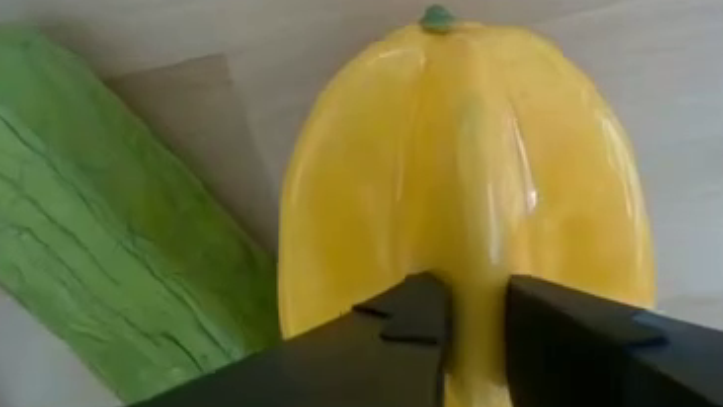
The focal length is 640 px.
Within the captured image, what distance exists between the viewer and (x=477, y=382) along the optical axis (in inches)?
3.96

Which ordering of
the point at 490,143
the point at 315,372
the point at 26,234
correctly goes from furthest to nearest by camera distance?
the point at 26,234 > the point at 490,143 > the point at 315,372

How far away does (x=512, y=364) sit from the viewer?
93 mm

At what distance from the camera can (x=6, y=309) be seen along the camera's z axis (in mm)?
177

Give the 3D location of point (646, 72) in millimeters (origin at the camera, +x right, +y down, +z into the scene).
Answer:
(68, -31, 146)

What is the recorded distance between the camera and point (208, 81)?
0.482 ft

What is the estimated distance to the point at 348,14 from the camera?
0.458 ft

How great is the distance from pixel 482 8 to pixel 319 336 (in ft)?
0.324

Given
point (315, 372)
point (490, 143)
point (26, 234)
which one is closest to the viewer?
point (315, 372)

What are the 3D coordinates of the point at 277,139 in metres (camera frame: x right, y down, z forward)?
(-0.020, -0.015, 0.154)

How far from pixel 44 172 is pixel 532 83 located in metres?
0.093

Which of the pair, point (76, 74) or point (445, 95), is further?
point (76, 74)

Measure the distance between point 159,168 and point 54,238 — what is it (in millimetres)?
24

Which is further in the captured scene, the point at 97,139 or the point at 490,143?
the point at 97,139

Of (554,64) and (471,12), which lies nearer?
(554,64)

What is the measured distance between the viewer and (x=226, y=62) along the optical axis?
0.145 m

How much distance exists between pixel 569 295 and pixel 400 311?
0.082 ft

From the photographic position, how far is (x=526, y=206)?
0.340 ft

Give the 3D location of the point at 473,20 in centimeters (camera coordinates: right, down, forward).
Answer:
(2.5, -4.1, 14.0)

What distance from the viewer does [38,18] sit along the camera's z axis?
0.459 ft

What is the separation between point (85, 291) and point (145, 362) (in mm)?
21

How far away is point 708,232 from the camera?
0.169 m

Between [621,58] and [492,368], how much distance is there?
8.5 cm
